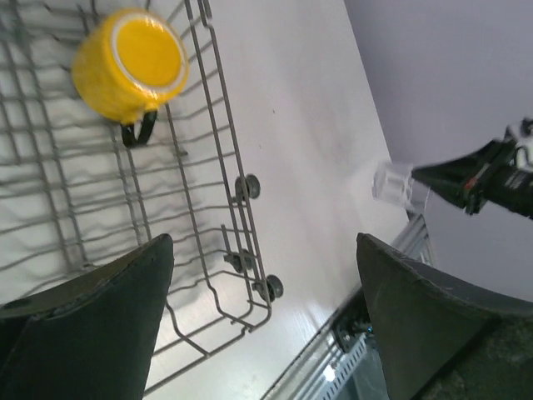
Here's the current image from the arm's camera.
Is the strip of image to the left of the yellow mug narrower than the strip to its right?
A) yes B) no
A
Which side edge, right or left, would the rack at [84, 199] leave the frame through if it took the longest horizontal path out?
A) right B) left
A
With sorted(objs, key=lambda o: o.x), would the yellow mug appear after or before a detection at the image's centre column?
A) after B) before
B
